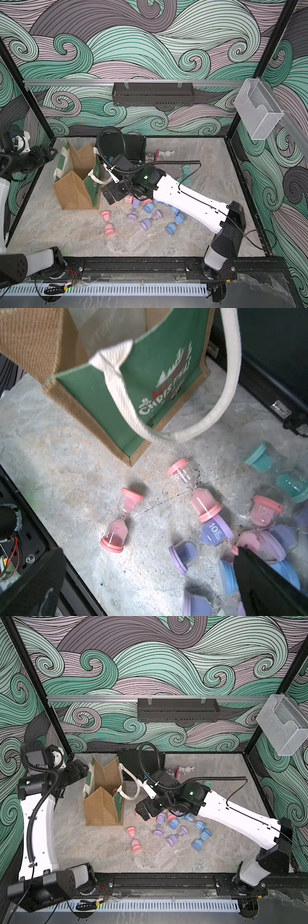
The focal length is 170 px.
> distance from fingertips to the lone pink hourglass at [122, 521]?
0.239 m
